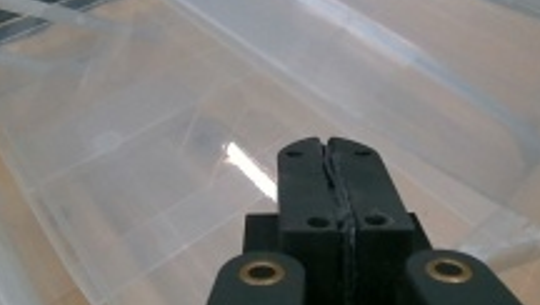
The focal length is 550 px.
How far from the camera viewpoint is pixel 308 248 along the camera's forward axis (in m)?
0.079

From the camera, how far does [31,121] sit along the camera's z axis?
38.7cm

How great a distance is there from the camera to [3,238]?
0.265 meters

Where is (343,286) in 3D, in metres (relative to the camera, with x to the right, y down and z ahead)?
(0.011, 0.020, 0.082)

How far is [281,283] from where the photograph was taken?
0.227 feet

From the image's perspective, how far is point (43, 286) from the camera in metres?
0.351

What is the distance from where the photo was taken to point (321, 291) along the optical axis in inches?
3.16

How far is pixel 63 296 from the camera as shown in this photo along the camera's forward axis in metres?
0.345

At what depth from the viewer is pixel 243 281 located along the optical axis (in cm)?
7.0

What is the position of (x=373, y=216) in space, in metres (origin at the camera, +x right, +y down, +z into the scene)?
(0.016, 0.010, 0.082)

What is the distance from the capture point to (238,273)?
7.1cm

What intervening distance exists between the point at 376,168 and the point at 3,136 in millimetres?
339

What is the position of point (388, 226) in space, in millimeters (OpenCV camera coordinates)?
(17, 11, 79)

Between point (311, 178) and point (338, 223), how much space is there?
0.047ft
